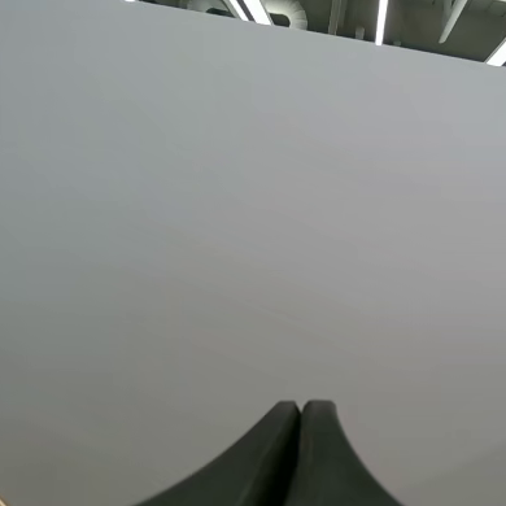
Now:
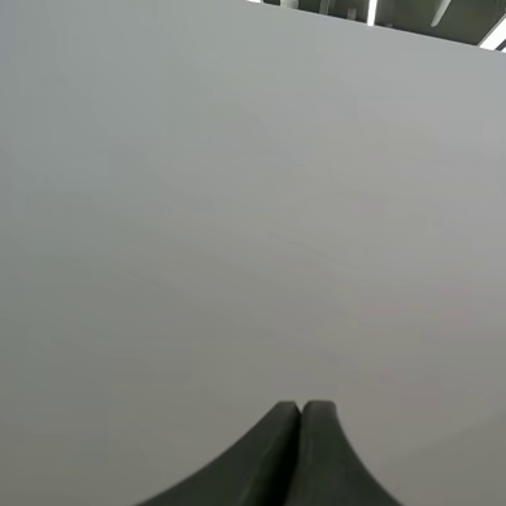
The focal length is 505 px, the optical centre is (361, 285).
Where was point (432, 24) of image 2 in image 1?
[440, 40]
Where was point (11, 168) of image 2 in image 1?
[18, 191]
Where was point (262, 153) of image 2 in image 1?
[267, 173]
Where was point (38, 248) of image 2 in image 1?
[44, 271]
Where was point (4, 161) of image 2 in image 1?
[11, 185]
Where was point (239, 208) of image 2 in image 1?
[244, 228]
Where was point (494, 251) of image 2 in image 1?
[503, 268]
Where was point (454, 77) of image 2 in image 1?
[459, 94]
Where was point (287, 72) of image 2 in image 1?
[291, 91]
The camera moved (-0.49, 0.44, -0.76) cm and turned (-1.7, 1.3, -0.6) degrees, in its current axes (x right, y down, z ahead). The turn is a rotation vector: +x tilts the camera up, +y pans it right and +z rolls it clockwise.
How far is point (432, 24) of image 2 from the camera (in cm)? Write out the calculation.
Match in image 1: (440, 40)
Lens distortion: small
With the camera's turn undone = (440, 40) rotated by (1.7, -1.3, 0.6) degrees = (432, 23)
Disparity in y = 23 - 24 = -1 px, too small to triangulate
Depth ≈ 366.7 cm
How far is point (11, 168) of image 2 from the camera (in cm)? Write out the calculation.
Match in image 1: (18, 191)
Lens distortion: too large to triangulate
Depth ≈ 46.4 cm
